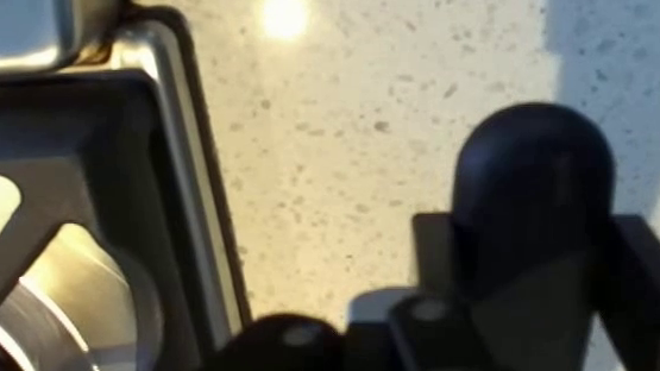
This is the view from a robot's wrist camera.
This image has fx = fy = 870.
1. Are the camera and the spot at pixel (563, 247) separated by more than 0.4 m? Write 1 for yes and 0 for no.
0
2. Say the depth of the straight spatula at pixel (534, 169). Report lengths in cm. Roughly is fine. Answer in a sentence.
From the lens, the straight spatula at pixel (534, 169) is about 15 cm away.
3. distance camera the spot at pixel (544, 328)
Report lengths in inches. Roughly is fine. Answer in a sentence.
In this image, the depth of the spot at pixel (544, 328) is roughly 6 in.
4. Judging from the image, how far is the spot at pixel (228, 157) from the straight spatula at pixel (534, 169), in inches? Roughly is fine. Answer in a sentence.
Measured in 3D, the distance from the spot at pixel (228, 157) to the straight spatula at pixel (534, 169) is 5 in.
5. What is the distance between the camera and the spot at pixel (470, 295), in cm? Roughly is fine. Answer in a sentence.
Measured from the camera, the spot at pixel (470, 295) is 16 cm away.
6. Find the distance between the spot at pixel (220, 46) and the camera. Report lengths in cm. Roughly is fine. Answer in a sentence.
Looking through the camera, the spot at pixel (220, 46) is about 24 cm away.
